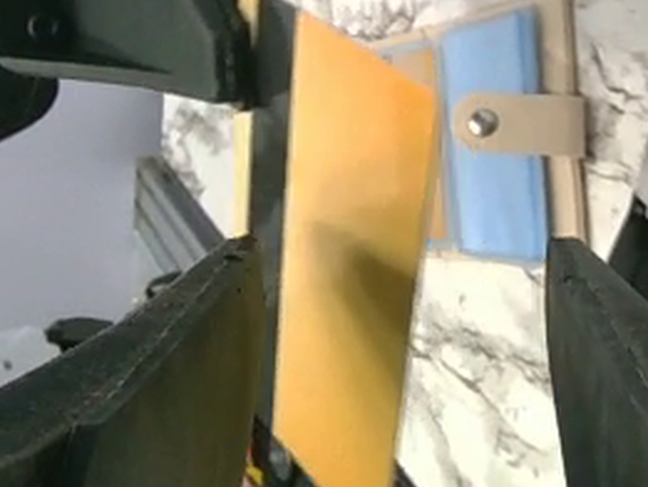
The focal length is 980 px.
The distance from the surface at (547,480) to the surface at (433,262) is 4 in.
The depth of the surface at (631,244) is 10 in.
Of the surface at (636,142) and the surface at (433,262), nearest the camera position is the surface at (636,142).
